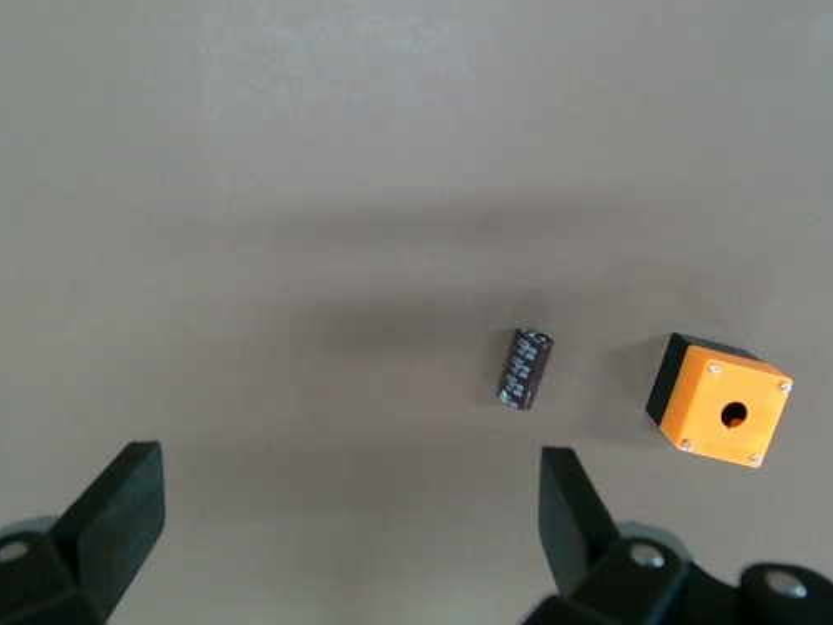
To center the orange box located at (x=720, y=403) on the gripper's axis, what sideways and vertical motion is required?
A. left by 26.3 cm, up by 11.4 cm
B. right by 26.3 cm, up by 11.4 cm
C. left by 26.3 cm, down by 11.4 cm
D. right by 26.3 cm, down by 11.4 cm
D.
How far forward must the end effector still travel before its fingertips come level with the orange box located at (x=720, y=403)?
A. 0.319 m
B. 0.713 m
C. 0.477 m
A.
